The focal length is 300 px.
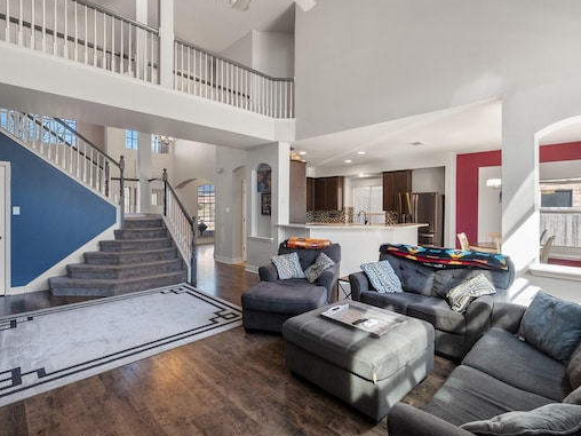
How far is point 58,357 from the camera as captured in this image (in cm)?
285

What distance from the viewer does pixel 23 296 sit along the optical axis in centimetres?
467

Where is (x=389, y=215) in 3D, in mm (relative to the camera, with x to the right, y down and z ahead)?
(2397, -64, 7413)

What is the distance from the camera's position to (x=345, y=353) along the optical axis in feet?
6.98

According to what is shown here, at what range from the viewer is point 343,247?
18.9ft

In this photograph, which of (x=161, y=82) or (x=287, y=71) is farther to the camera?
(x=287, y=71)

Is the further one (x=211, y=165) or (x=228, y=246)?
(x=211, y=165)

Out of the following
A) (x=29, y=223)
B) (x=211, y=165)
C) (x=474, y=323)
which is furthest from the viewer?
(x=211, y=165)

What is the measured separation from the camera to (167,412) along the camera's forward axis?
2.13 metres

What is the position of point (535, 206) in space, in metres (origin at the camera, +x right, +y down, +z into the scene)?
(2.68, -0.13, 3.36)

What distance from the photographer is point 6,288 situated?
4.70 metres

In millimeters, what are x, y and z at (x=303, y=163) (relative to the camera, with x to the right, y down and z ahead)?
(287, -1229, 6742)

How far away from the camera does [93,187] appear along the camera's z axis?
217 inches

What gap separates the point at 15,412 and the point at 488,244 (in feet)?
22.5

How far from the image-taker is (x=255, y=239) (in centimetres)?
668

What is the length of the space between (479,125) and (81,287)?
6783 mm

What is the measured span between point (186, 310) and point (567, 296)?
14.3ft

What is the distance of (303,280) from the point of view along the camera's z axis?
4001 mm

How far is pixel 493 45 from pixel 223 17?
5.35 metres

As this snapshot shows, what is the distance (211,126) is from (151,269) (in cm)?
269

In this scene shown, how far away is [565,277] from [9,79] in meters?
6.23

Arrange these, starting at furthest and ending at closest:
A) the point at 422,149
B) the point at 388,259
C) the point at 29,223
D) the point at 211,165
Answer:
the point at 211,165 > the point at 422,149 > the point at 29,223 > the point at 388,259

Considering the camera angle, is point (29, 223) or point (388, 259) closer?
point (388, 259)
